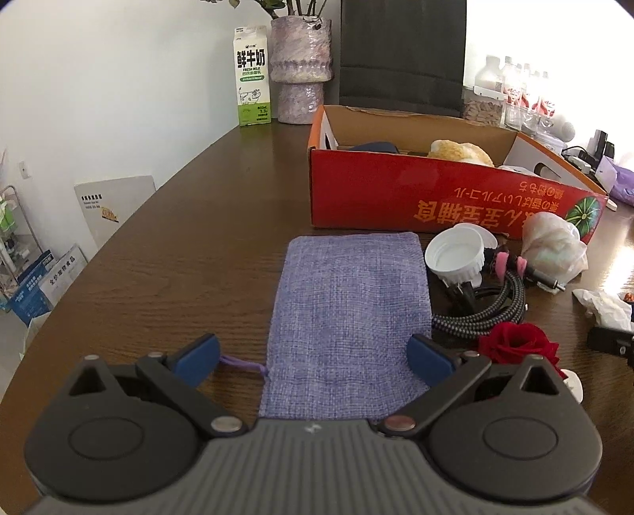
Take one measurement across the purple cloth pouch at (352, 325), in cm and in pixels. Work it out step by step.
True span ≈ 9.0 cm
Opposite edges: (270, 324), (431, 327)
Span in the image = √((431 − 270)² + (327 − 324)²) = 161 px
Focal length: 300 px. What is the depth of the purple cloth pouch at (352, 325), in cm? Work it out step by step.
Depth = focal length × true span ÷ span in the image = 300 × 9.0 ÷ 161 = 16.8 cm
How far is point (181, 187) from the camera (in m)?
0.345
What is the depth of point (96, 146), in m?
0.748
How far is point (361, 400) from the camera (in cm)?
12.4
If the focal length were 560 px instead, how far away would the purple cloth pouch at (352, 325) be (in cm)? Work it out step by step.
Depth = focal length × true span ÷ span in the image = 560 × 9.0 ÷ 161 = 31.3 cm
